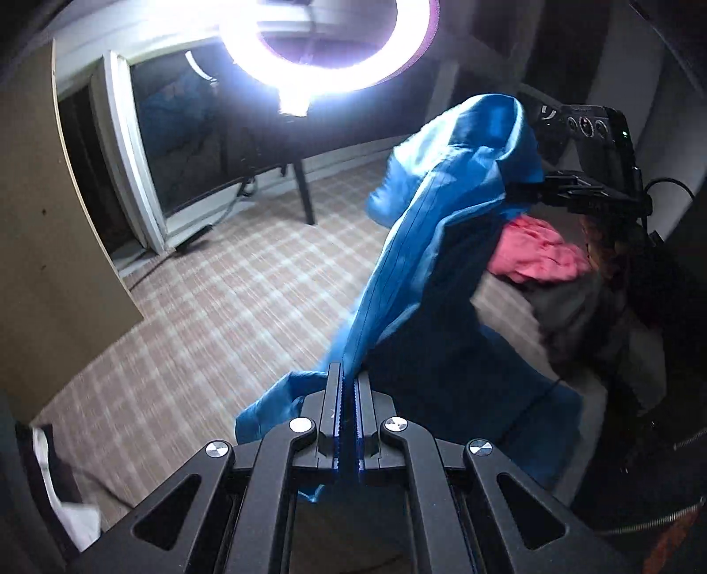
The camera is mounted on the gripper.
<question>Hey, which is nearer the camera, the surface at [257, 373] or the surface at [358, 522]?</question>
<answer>The surface at [358, 522].</answer>
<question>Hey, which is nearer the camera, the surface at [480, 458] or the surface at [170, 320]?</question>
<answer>The surface at [480, 458].</answer>
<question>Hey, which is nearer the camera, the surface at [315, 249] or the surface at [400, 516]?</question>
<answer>The surface at [400, 516].</answer>
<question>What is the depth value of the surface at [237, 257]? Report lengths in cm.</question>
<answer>Roughly 33.6cm.</answer>
